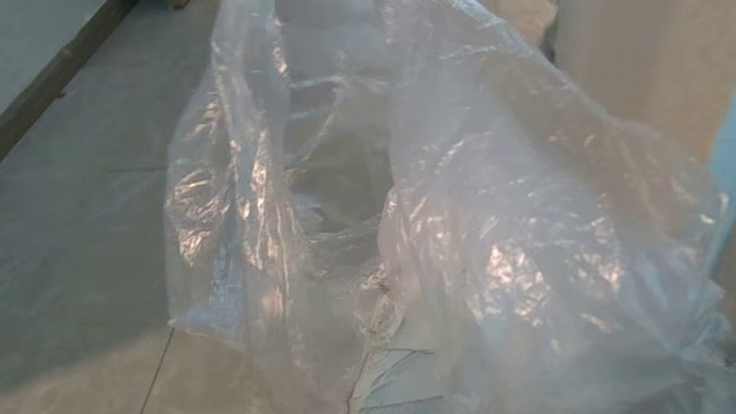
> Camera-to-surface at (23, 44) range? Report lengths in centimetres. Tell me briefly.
Roughly 146.8 cm.
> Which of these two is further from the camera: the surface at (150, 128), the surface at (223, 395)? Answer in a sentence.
That's the surface at (150, 128).
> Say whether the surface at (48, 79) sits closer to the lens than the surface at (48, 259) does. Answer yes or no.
No
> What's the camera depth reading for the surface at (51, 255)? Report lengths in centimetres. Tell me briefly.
Close to 109.5 cm.
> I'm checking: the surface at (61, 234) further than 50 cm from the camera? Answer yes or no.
Yes
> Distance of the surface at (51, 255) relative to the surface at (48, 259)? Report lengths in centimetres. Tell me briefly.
Close to 1.3 cm.
